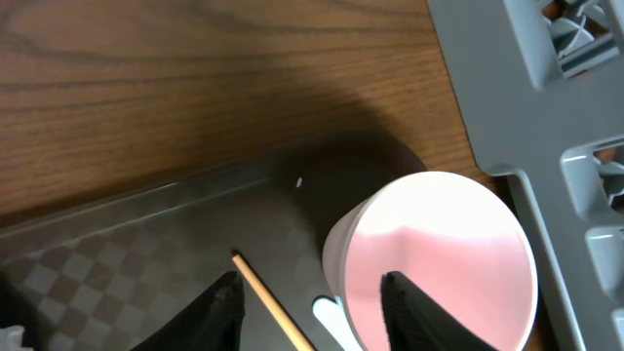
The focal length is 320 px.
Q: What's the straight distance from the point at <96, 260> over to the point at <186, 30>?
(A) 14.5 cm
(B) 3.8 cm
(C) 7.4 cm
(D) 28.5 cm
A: (A) 14.5 cm
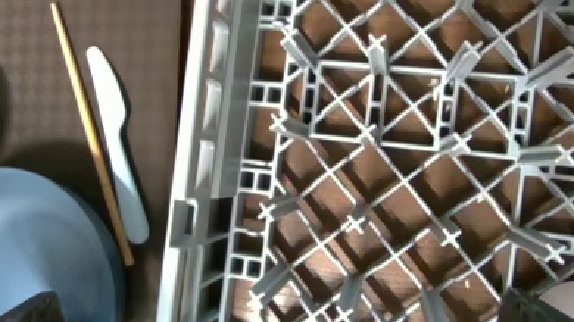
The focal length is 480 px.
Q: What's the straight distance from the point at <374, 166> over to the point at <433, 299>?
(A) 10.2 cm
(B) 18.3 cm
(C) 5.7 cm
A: (A) 10.2 cm
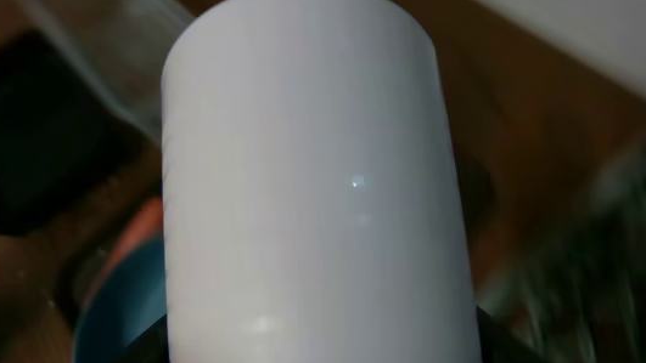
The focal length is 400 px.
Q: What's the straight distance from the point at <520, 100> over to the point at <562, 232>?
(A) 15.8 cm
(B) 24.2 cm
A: (A) 15.8 cm
